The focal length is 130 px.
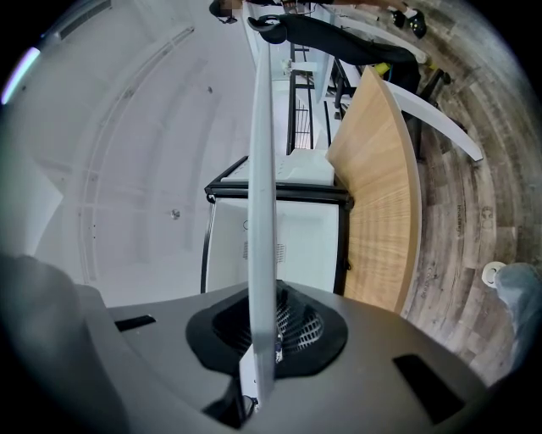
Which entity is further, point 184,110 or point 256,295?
point 184,110

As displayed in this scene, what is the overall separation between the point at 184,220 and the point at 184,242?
51.0 cm

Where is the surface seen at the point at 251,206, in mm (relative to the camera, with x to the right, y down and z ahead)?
(-13, -7, 76)

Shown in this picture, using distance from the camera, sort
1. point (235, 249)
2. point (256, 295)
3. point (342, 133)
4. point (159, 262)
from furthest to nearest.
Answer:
point (159, 262), point (235, 249), point (342, 133), point (256, 295)

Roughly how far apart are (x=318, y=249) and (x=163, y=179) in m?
2.959

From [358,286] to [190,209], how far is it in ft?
11.054

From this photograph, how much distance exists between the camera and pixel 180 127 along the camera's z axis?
2.203m

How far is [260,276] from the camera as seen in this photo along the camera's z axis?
0.068m

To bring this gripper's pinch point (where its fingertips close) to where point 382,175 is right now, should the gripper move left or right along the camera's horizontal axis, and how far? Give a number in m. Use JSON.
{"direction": "right", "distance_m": 0.233}

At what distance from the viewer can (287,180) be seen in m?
0.363

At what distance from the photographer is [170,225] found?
2.266 metres

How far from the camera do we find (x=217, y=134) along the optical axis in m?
3.346

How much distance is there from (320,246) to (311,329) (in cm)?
52.4

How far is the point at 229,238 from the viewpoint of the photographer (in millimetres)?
522

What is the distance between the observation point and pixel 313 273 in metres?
0.537

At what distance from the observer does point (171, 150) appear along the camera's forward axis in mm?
2123

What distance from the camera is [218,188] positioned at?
388 millimetres

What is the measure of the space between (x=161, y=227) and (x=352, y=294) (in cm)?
298.5

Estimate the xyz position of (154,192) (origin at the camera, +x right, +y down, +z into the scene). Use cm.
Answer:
(-223.5, -46.9, 189.2)

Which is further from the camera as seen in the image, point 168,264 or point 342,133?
point 168,264

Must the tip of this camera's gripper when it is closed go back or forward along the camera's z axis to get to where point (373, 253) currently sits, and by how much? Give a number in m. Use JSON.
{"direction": "forward", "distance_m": 0.127}

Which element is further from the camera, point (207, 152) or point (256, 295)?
point (207, 152)

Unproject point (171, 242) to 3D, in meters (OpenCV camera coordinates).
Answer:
(-2.136, 0.529, 2.266)

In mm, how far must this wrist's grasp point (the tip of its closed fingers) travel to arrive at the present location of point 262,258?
47

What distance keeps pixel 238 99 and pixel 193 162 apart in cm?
281.7

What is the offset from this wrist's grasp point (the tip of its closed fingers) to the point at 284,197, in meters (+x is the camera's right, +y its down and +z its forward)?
(0.043, -0.115, 0.278)

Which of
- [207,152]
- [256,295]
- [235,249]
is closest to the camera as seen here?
[256,295]
